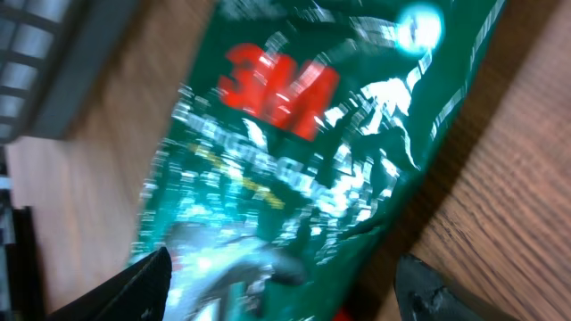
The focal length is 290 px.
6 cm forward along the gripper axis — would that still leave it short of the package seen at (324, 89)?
Nope.
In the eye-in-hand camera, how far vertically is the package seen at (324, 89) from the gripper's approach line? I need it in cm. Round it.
up 5
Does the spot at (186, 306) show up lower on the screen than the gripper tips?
Yep.
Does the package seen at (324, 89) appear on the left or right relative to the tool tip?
right
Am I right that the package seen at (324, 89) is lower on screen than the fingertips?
Nope.
